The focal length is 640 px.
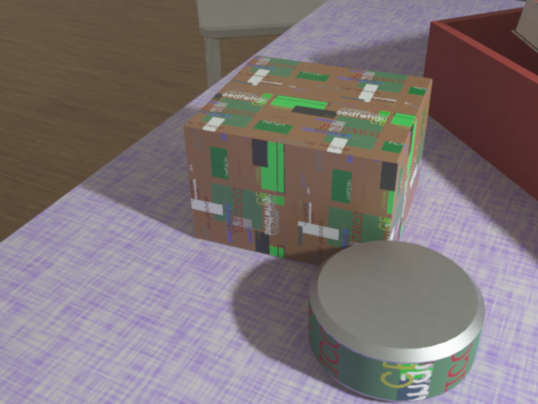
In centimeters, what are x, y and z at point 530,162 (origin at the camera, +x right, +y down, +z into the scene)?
(17.6, -2.6, 43.3)

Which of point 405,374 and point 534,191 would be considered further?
point 534,191

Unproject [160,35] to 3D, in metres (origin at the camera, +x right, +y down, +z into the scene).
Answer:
(-0.468, -0.713, 2.770)

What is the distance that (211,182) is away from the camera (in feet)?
1.235

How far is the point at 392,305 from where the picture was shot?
306 millimetres

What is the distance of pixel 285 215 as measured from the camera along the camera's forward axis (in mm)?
370

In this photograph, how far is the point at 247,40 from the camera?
8.876 ft

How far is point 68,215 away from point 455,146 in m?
0.289

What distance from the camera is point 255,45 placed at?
266.5 centimetres

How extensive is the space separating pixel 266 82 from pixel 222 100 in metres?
0.037

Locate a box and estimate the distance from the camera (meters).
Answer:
(306, 157), 0.343 meters

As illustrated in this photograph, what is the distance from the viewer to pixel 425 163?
0.476 meters

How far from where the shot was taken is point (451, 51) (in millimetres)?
490

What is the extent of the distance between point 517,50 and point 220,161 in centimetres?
31.5

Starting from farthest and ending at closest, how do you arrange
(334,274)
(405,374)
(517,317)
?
(517,317) > (334,274) > (405,374)

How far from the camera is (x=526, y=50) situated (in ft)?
1.800

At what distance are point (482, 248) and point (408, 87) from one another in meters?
0.108

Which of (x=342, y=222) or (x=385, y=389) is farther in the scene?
(x=342, y=222)
